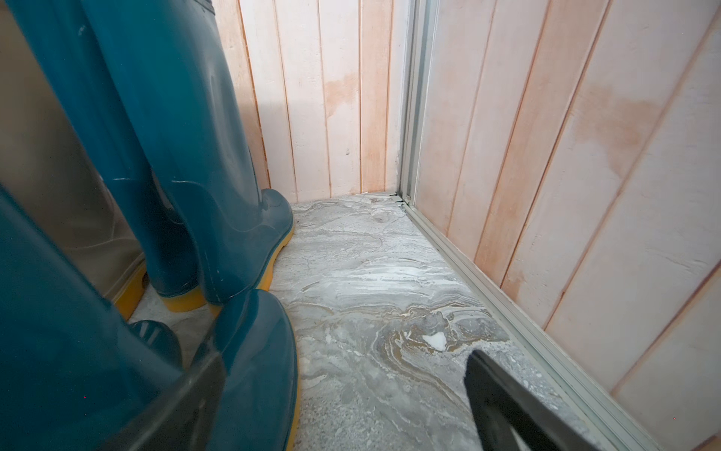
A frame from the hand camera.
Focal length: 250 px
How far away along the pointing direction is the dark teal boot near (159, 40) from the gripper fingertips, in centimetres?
11.6 centimetres

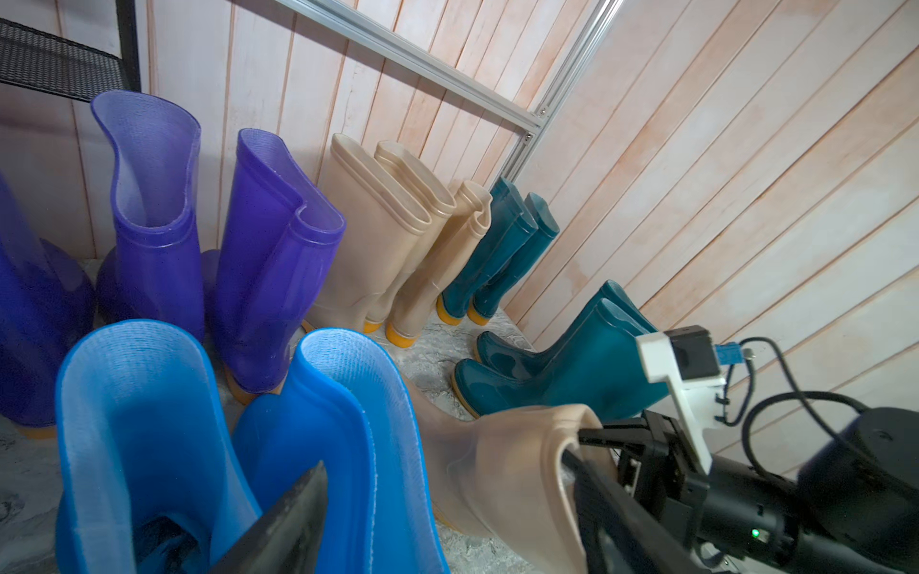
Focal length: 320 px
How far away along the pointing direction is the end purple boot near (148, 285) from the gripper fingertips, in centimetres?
13.6 centimetres

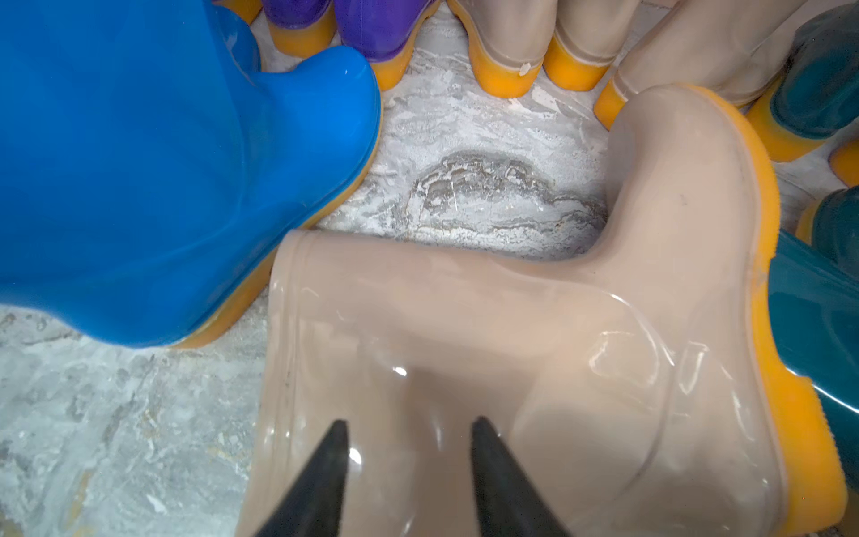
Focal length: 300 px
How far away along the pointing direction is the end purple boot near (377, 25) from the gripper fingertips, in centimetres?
22.8 centimetres

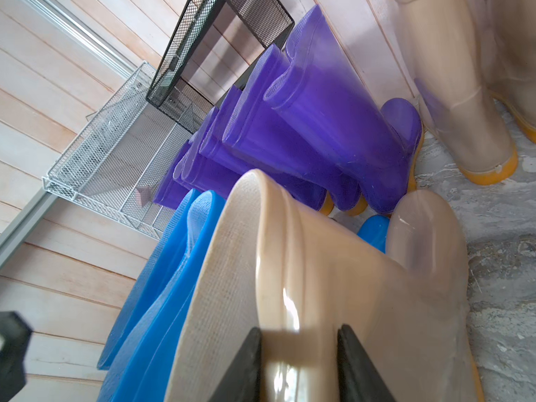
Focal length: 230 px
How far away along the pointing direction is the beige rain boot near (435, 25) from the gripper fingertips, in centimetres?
14.2 centimetres

